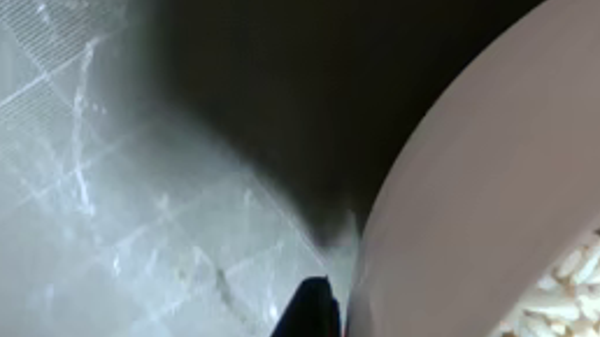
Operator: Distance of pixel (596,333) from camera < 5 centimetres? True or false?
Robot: false
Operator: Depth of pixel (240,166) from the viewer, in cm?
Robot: 10.3 centimetres
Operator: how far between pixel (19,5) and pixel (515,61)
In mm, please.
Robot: 59 millimetres
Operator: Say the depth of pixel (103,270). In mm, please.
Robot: 112 millimetres
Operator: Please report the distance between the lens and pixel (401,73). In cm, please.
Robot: 9.7 centimetres
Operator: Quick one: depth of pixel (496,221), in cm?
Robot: 6.5 centimetres
